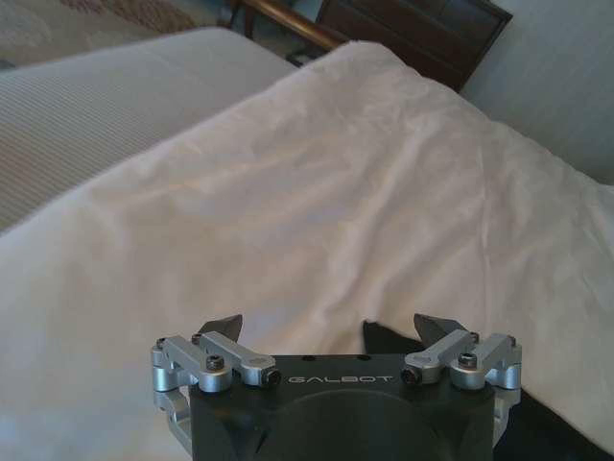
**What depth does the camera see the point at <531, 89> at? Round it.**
286 cm

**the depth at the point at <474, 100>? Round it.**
301 cm

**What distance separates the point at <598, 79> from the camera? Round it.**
270 cm

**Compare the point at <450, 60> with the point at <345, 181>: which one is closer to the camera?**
the point at <345, 181>

